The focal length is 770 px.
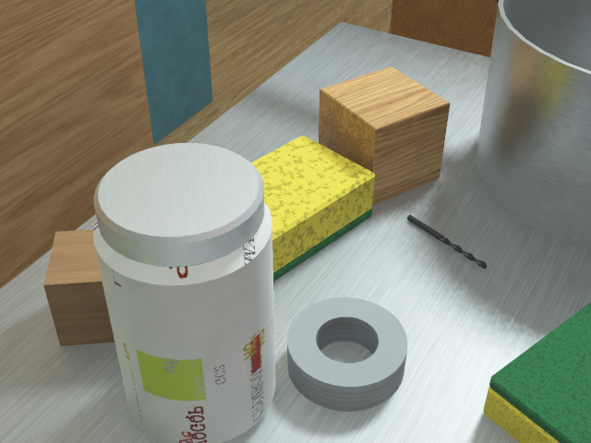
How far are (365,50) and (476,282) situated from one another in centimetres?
30.9

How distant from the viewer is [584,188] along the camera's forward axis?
454 millimetres

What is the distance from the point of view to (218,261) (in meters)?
0.298

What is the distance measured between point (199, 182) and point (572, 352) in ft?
0.665

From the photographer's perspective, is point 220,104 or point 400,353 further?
point 220,104

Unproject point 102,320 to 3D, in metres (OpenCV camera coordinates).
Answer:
(-0.101, 0.052, 0.406)

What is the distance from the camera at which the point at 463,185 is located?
0.531 meters

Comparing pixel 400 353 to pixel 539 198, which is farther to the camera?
pixel 539 198

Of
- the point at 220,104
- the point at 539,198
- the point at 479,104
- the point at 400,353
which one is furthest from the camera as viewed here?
the point at 220,104

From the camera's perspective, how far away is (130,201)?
0.992ft

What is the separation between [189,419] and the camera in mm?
345

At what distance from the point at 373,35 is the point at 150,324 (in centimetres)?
47.9

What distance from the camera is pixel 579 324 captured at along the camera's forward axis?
391mm

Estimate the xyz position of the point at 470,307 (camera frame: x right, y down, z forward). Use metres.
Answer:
(0.099, 0.049, 0.438)

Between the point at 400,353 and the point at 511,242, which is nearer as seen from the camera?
the point at 400,353

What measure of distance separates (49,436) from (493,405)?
8.40 inches

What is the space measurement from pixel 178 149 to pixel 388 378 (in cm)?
15.1

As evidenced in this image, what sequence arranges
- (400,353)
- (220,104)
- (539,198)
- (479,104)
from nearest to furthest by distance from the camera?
(400,353), (539,198), (479,104), (220,104)

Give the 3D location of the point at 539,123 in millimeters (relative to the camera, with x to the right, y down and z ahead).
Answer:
(144, -58, 455)

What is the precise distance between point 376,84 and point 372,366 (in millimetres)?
215

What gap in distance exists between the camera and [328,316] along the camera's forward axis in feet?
1.332

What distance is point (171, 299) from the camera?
29.9 centimetres

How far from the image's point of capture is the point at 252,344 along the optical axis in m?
0.334
